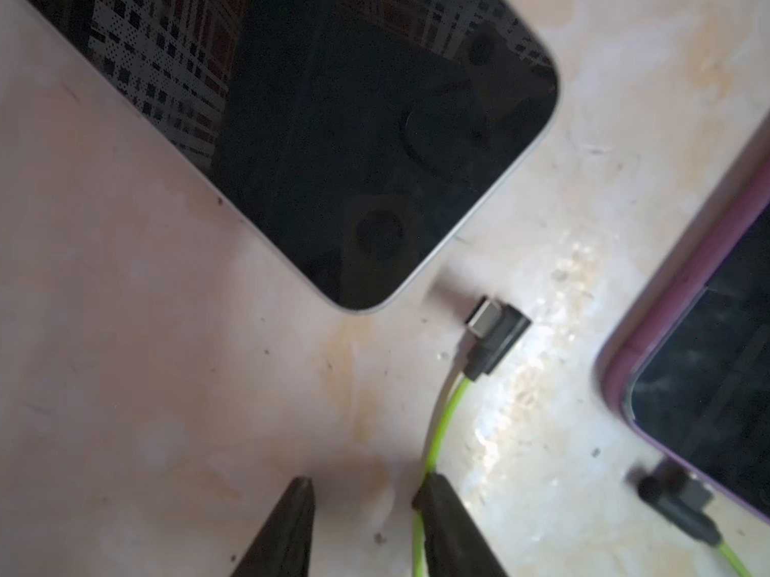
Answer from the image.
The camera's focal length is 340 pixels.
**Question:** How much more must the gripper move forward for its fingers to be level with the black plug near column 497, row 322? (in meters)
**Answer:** Projected onto the approach axis, the distance from the fingertips to the black plug near column 497, row 322 comes to 0.013 m.

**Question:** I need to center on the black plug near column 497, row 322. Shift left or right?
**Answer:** The lateral correction needed for the black plug near column 497, row 322 is to the right.

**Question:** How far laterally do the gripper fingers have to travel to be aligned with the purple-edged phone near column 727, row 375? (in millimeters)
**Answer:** The left/right displacement of the purple-edged phone near column 727, row 375 relative to the tool tip is 85 mm to the right.

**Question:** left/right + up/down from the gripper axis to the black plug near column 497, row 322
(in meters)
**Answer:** To line the gripper up with the black plug near column 497, row 322 in its own frame, it should move 0.033 m to the right and 0.044 m up.

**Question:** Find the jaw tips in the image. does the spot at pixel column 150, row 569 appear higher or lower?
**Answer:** The spot at pixel column 150, row 569 is lower in the image.

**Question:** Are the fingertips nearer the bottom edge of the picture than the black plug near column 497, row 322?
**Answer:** Yes.

